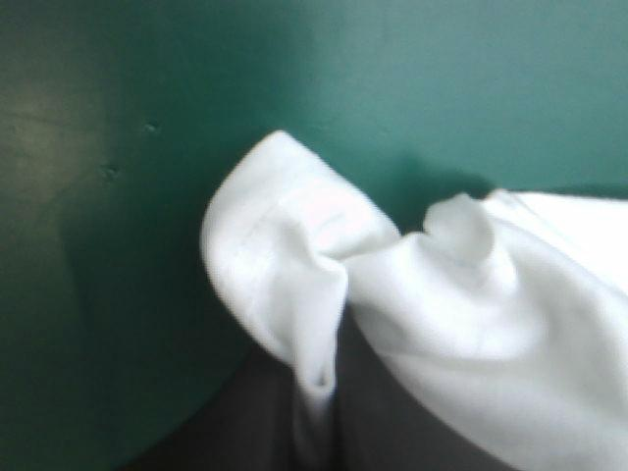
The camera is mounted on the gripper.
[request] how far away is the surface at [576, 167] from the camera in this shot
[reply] 10.8 centimeters
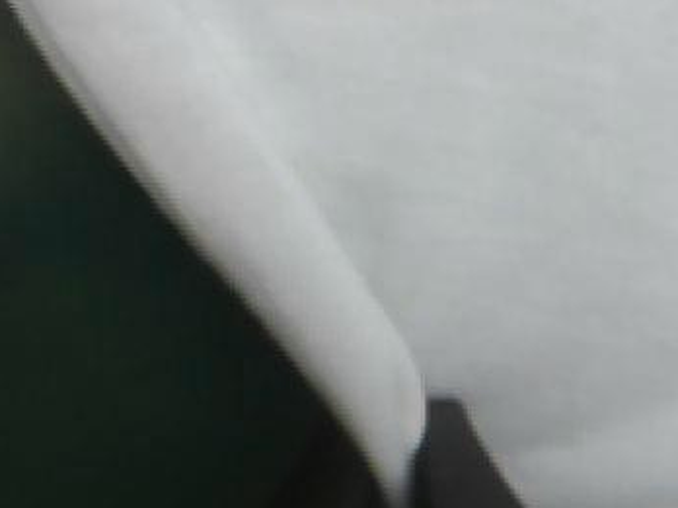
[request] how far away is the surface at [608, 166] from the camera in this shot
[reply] 11.3 centimeters
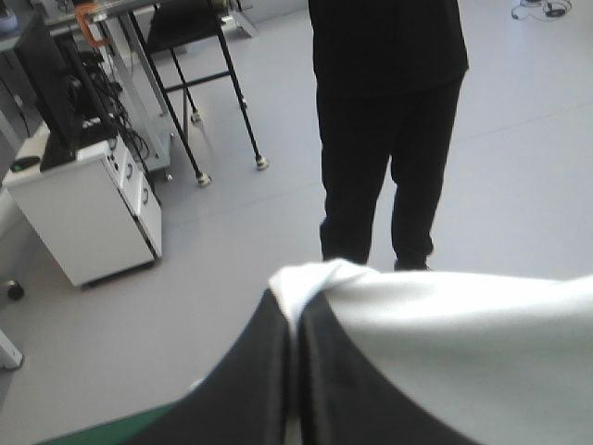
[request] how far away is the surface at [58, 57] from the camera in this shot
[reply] 193.0 centimeters
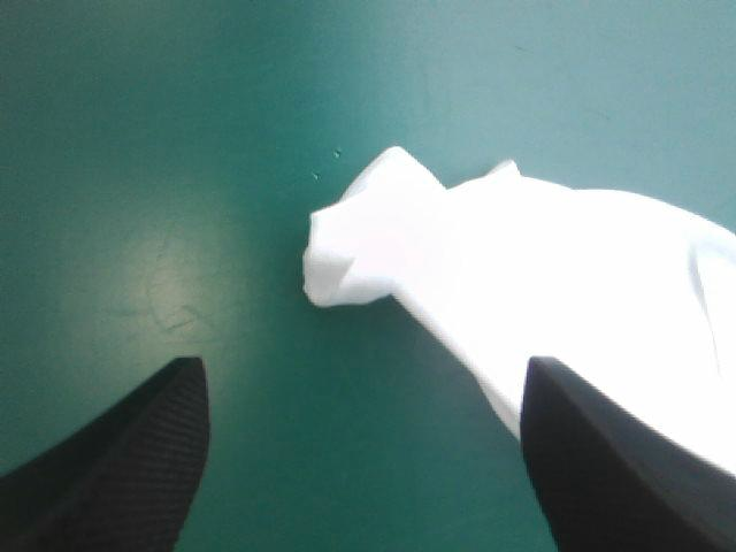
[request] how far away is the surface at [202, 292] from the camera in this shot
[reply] 26.3 centimeters
